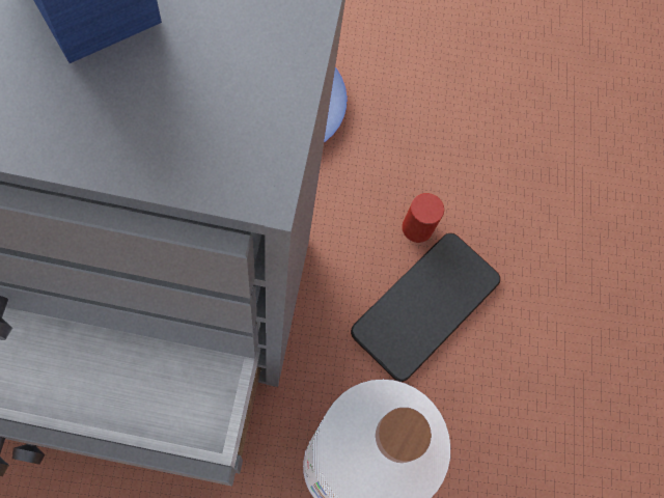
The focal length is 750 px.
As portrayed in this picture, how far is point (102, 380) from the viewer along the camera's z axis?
63.1cm

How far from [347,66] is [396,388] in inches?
18.73

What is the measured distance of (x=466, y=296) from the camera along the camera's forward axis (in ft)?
2.553

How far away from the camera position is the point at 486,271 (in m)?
0.789

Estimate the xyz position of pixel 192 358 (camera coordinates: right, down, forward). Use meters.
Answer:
(-0.120, 0.094, 0.644)

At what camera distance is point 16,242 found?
390mm

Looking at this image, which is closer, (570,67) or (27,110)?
(27,110)

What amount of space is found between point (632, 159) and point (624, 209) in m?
0.064

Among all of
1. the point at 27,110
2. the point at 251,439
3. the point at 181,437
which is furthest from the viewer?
the point at 251,439

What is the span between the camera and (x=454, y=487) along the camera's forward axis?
72.2 centimetres

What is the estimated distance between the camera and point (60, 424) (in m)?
0.564

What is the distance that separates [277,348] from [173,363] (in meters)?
0.121

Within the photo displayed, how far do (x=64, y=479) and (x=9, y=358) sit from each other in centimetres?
14.0

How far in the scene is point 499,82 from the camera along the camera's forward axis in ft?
2.876

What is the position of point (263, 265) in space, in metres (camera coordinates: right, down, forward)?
(-0.038, 0.009, 0.415)

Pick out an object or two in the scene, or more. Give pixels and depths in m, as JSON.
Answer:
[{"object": "bottle", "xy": [379, 445], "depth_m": 0.433}, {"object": "phone", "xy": [424, 306], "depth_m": 0.771}, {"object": "cylinder", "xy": [422, 217], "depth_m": 0.752}]

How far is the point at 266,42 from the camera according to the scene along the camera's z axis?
1.197 feet
